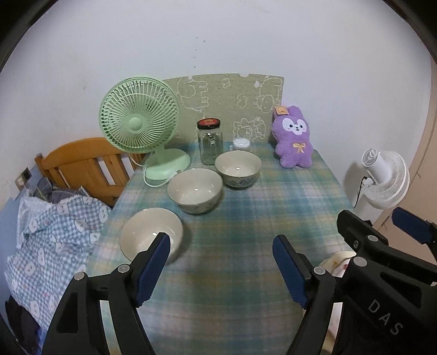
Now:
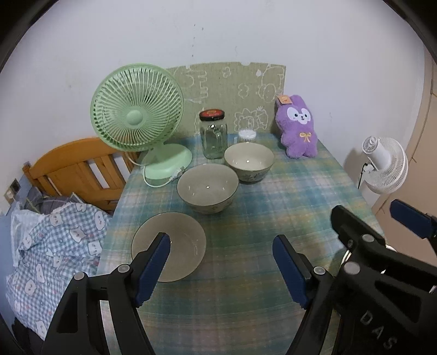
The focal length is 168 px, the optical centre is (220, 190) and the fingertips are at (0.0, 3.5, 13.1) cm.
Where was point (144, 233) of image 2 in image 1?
[132, 225]
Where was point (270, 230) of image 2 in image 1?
[250, 233]
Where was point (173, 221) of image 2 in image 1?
[156, 216]
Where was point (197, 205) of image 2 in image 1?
[181, 204]
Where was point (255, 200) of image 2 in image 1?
[240, 205]
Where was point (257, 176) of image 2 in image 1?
[243, 182]
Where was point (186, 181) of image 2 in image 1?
[175, 183]
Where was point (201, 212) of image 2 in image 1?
[187, 211]
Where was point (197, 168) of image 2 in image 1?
[187, 171]
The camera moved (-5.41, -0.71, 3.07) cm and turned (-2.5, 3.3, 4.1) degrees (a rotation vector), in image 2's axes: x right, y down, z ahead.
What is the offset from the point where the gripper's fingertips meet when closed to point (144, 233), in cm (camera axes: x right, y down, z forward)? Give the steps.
Same point in image 1: (132, 225)
Lens distortion: too large to triangulate
Estimated depth: about 25.9 cm
Right of the camera: about -12.9 cm
Down from the camera: about 7.3 cm
Offset = (right, down, depth) - fingertips = (-12.9, 7.3, 25.9) - (0.0, 3.5, 13.1) = (-12.9, 3.8, 12.8) cm
Would closing now pinch that exact spot? no
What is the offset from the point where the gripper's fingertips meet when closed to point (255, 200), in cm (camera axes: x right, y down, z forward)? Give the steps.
Same point in image 1: (240, 205)
Lens distortion: small
Without the rotation = (240, 205) rotated by (2.5, -3.3, -4.1) degrees = (231, 196)
Parallax in x = 231 - 255 = -24 px
Pixels from centre = 231 - 220 = 11 px
Depth = (focal length * move right - pixels from centre * move ahead) / parallax = (168 * (-5.41) - 11 * 3.07) / (-24) = (-908.88 - 33.77) / (-24) = -942.65 / (-24) = 39.3 cm
Right of the camera = (x - centre x) * depth / focal length = (255 - 220) * 39.3 / 168 = 8.2 cm
Down from the camera = (y - centre y) * depth / focal length = (200 - 190) * 39.3 / 168 = 2.3 cm
Offset = (right, down, depth) - fingertips = (8.2, 2.3, 39.3) - (0.0, 3.5, 13.1) = (8.2, -1.2, 26.2) cm
Would closing now pinch that exact spot? no
